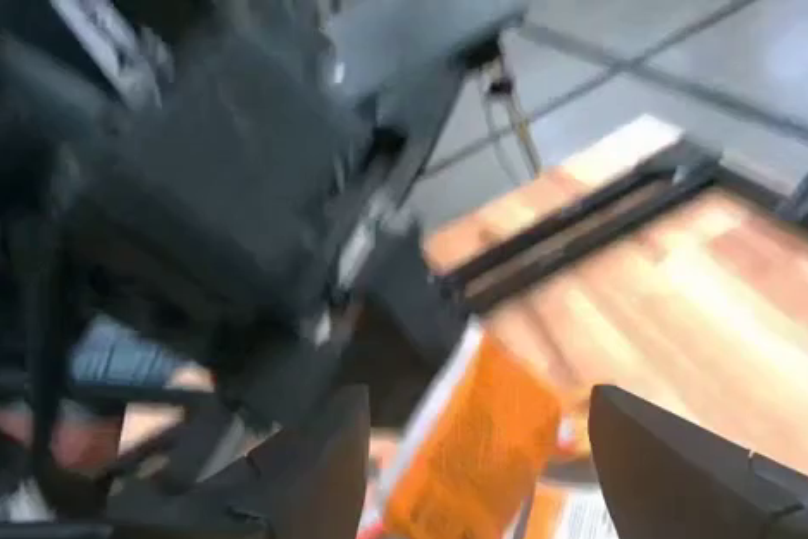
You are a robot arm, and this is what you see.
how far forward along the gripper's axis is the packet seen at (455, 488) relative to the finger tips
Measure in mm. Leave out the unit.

15

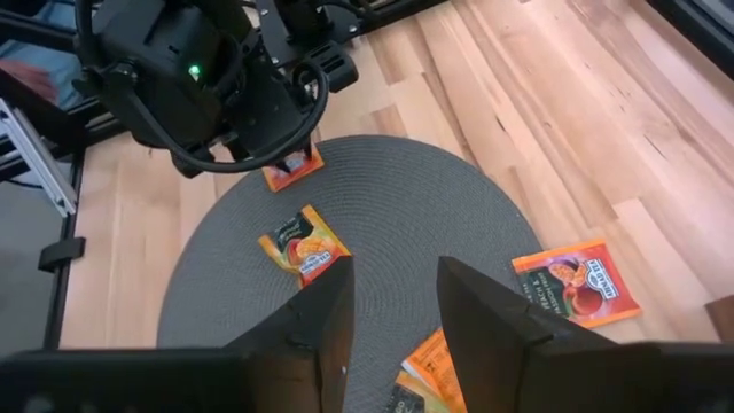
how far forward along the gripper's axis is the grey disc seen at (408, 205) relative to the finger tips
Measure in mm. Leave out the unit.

246

